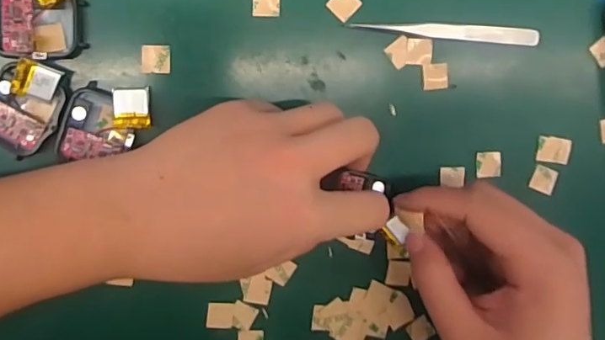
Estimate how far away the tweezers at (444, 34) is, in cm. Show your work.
Edge pixels: (348, 25), (539, 37)
True size across the view ≈ 11.2 cm
Apparent size = √((539 − 348)² + (37 − 25)²) = 191 px
Focal length ≈ 510 px
Depth = focal length × true size / apparent size = 510 × 11.2 / 191 = 29.9 cm
